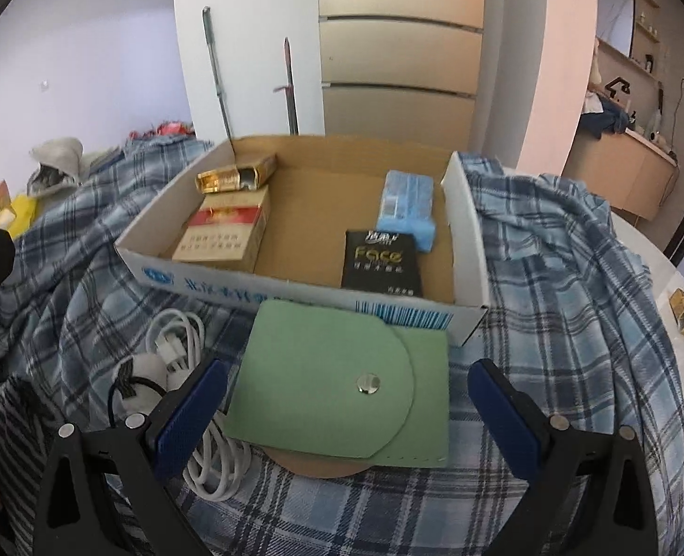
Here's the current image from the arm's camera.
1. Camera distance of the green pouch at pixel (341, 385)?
11.8 centimetres
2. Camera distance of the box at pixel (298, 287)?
13.9 centimetres
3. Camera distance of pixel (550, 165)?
91.1 centimetres
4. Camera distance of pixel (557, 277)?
18.6 centimetres
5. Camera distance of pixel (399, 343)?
13.3 centimetres
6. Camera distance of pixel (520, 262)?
19.9 centimetres
